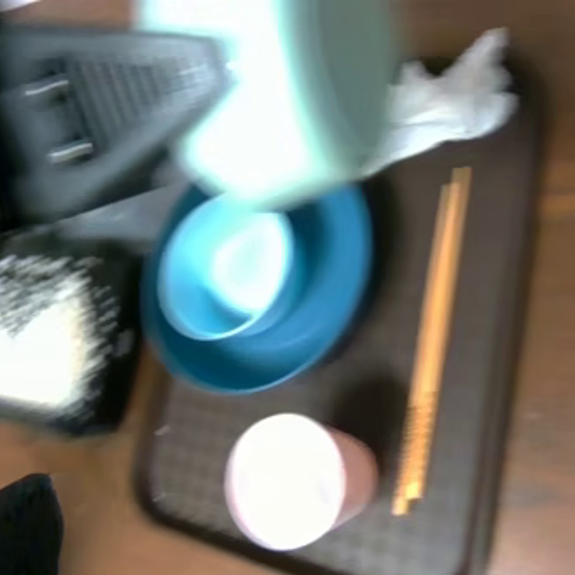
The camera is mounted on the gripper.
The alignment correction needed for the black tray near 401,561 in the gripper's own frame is 47 mm right and 238 mm down.
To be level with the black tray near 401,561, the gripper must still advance 203 mm.
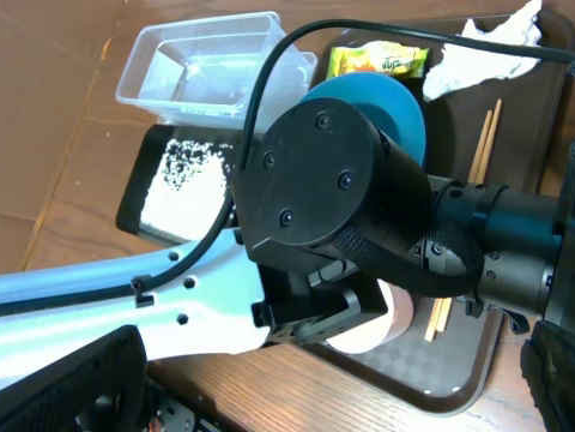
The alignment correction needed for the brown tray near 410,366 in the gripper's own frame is 79 mm right and 223 mm down.
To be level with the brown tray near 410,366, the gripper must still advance 213 mm.
